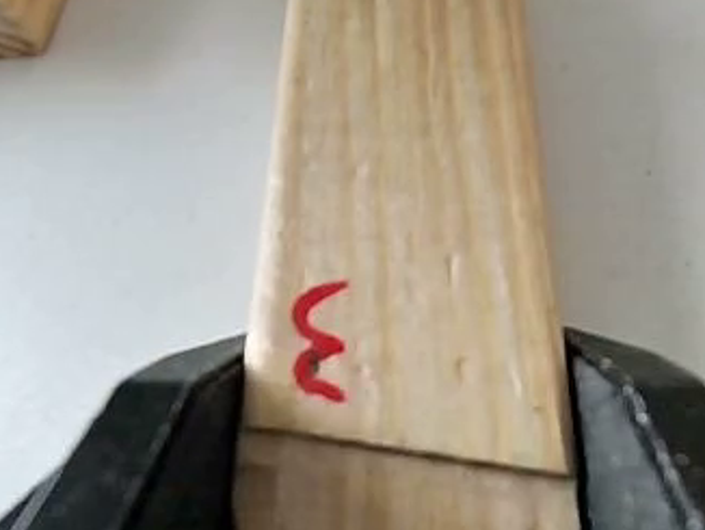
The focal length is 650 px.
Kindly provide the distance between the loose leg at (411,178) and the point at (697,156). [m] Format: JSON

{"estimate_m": 0.053}

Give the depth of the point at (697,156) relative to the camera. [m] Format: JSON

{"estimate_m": 0.108}

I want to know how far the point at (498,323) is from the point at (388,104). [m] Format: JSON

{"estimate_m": 0.039}

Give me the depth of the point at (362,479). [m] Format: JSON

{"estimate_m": 0.075}

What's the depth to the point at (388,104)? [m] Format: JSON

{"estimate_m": 0.100}

